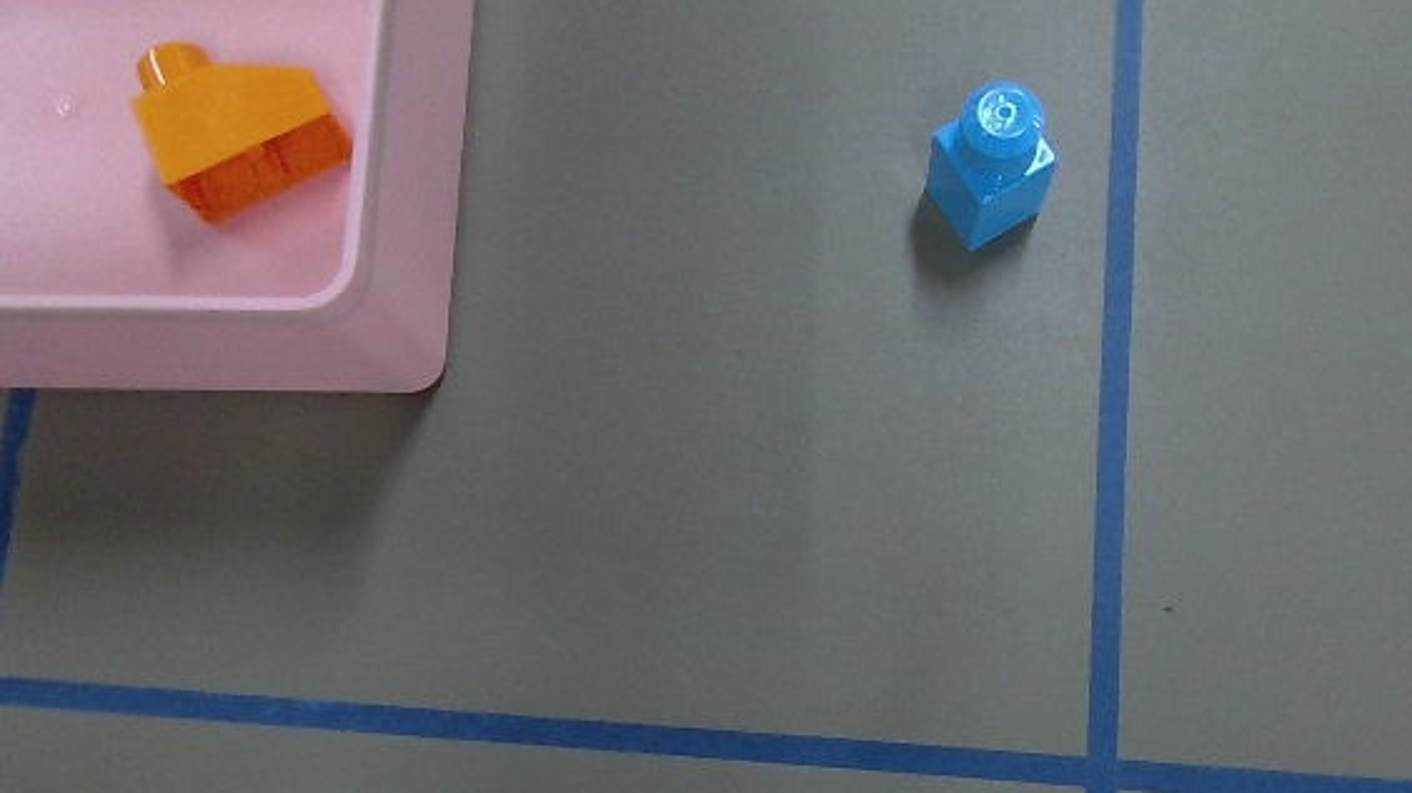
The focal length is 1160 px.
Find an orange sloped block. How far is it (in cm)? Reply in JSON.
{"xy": [236, 133], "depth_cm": 40.1}
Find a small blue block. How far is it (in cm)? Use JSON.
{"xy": [992, 163], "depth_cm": 37.8}
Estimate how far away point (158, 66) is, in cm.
40.9
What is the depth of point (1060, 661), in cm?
39.3
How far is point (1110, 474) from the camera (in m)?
0.405
